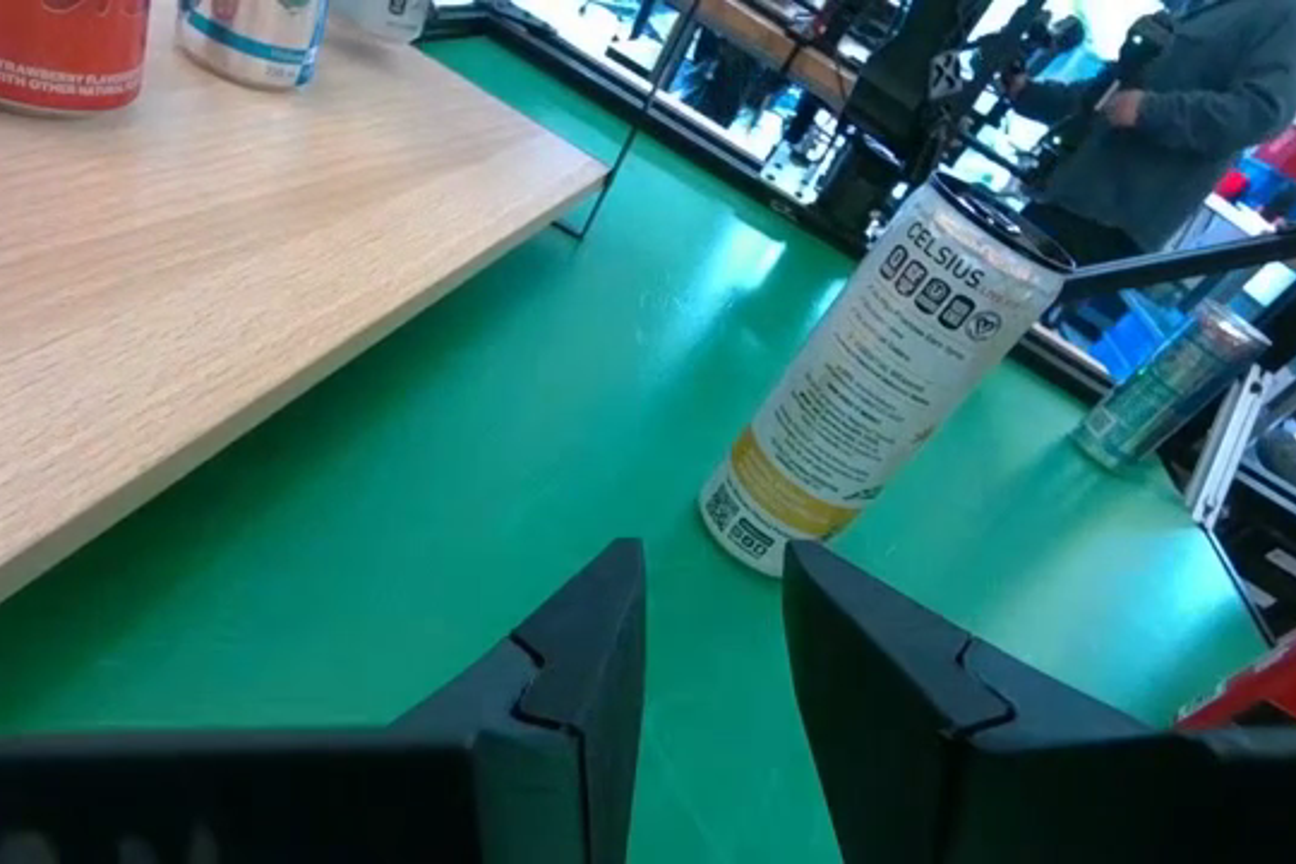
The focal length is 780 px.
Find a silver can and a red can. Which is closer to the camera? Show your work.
Silver can: pixel (1215, 346), depth ~ 58.7 cm
Red can: pixel (46, 56), depth ~ 22.6 cm
Compare the depths: 22.6 < 58.7
Closer: red can
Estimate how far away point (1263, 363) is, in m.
0.71
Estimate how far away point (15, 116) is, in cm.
23.9
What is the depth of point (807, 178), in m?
0.77
